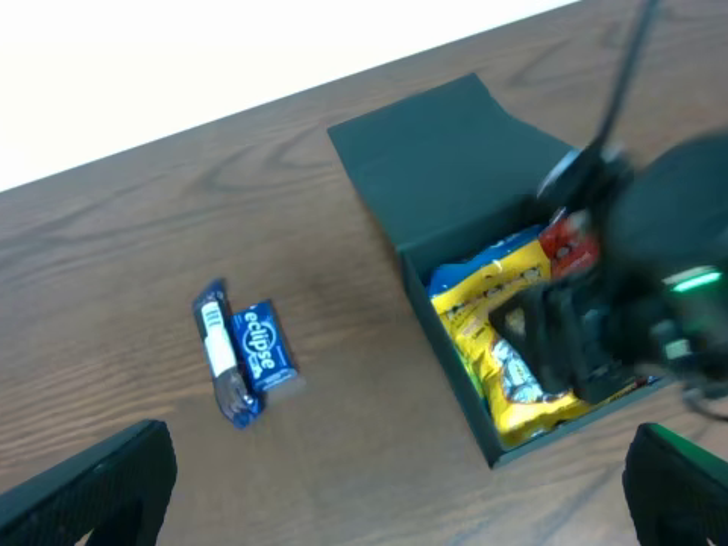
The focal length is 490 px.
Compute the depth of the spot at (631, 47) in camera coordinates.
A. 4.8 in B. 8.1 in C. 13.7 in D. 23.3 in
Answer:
D
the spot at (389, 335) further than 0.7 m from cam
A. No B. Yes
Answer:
A
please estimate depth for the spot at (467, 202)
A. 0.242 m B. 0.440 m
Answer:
B
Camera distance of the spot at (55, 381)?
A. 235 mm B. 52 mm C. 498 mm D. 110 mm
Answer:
C
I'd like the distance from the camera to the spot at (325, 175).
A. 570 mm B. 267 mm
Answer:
A
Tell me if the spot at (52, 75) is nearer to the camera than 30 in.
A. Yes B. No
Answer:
A
